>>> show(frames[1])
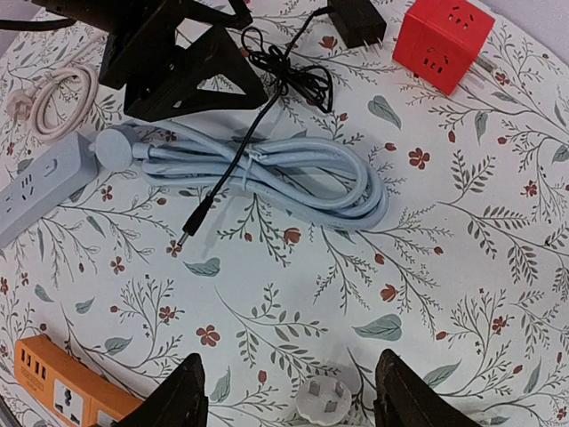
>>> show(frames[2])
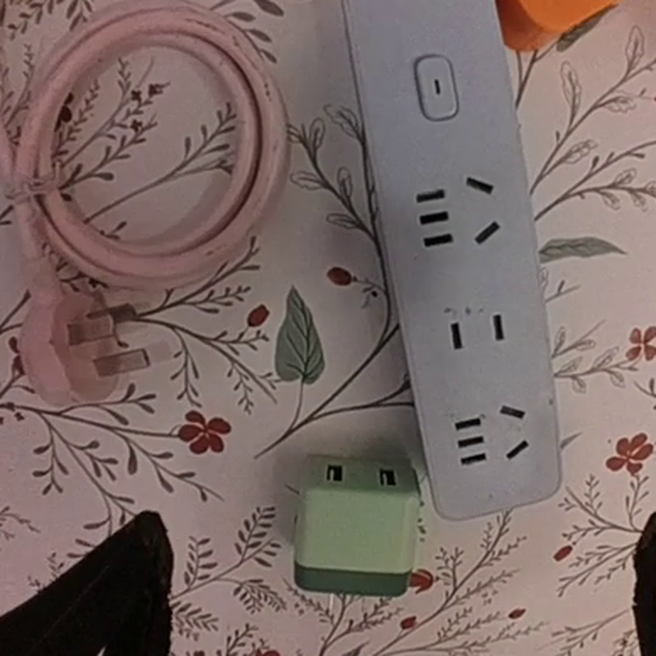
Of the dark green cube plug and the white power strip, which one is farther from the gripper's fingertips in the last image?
The white power strip.

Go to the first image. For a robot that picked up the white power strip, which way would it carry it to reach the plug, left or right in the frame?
Right.

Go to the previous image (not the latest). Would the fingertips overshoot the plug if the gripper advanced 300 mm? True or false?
True.

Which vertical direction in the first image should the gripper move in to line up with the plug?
Up.

